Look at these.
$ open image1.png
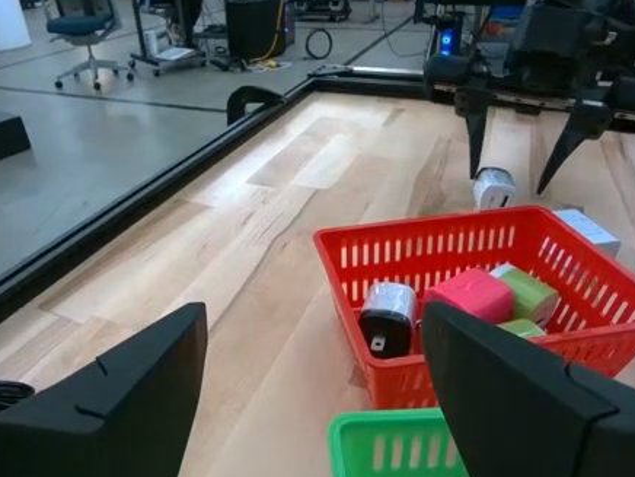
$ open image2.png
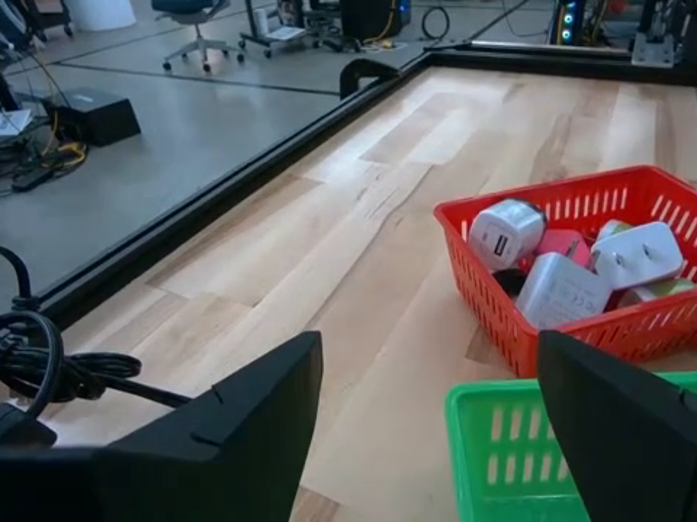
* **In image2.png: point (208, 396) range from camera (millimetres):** 73
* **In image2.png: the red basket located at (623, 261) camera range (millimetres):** 226
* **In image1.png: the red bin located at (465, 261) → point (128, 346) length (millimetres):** 274
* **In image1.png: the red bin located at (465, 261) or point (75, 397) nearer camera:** point (75, 397)
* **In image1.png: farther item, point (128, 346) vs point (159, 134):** point (159, 134)
